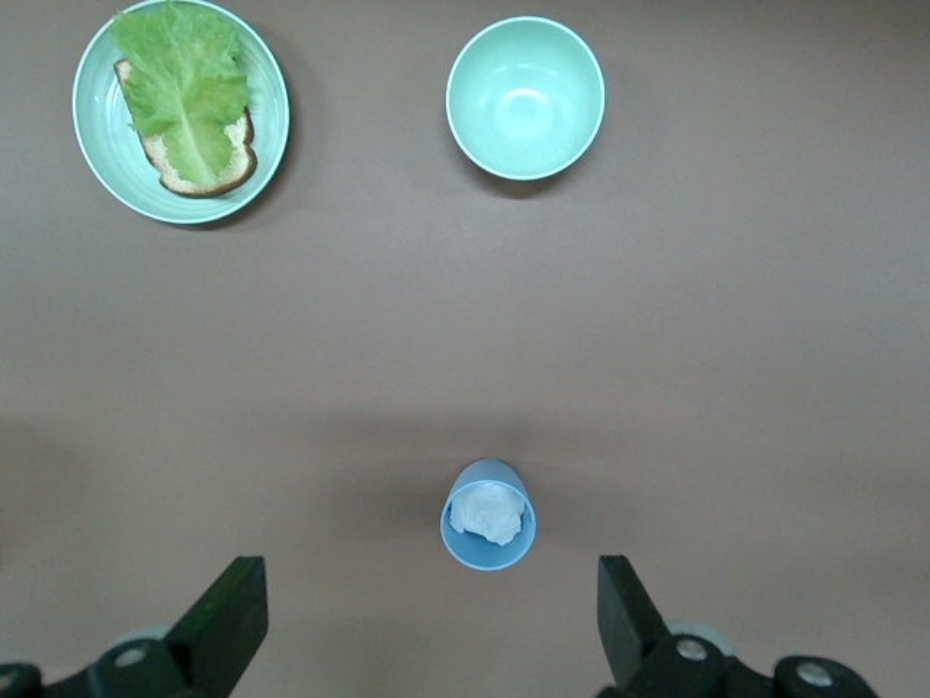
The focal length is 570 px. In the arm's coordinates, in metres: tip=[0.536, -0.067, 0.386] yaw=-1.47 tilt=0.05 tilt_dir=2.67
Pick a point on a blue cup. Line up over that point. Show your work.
Blue cup: at (470, 548)
Going straight down, the gripper lands at: (471, 364)
Gap right in the picture ≈ -0.003 m
Gap up in the picture ≈ -0.155 m
Picture right, in the arm's axes = (cos(yaw), sin(yaw)) = (cos(-1.47), sin(-1.47)) = (0.101, -0.995)
Picture up, in the arm's axes = (-sin(yaw), cos(yaw)) = (0.995, 0.101)
Move = gap right × picture right + gap up × picture up = -0.003 × (0.101, -0.995) + (-0.155) × (0.995, 0.101) = (-0.155, -0.013) m
New position = tip + move = (0.536, -0.067) + (-0.155, -0.013) = (0.381, -0.080) m
Distance to move = √((-0.155)² + (-0.013)²) = 0.156 m
Lined up before the move (within 0.02 m)? 0.156 ≥ 0.02, so no
